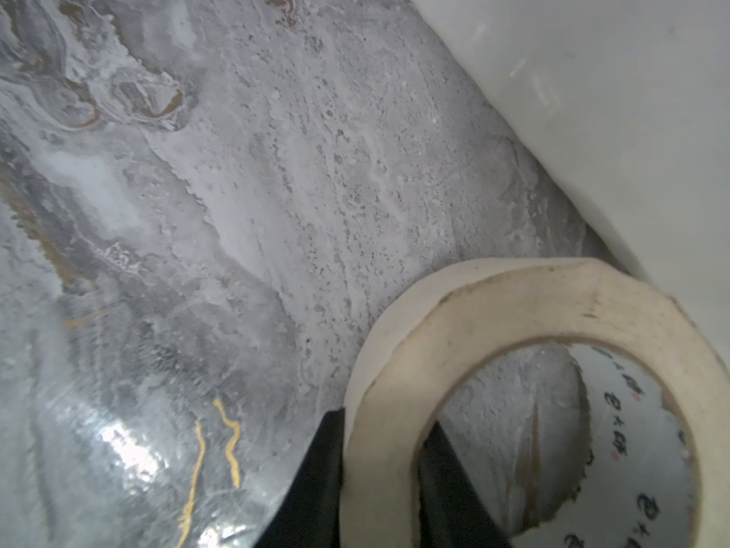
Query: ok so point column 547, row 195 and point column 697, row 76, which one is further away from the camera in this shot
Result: Point column 547, row 195
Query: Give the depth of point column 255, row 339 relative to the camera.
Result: 112 mm
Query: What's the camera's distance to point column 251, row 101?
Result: 116 mm
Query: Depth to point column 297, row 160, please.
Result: 117 mm
